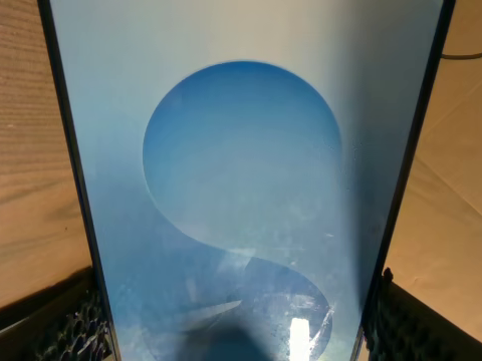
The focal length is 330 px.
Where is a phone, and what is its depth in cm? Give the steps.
Location: (243, 103)
Edges: (76, 180), (406, 180)
Size in pixels = 406 − 76 = 330 px
Actual size ≈ 7.5 cm
Distance from the camera = focal length × actual size / size in pixels = 330 × 7.5 / 330 = 7.5 cm
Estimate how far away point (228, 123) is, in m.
0.070
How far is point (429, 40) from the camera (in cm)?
6.4
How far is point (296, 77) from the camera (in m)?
0.066
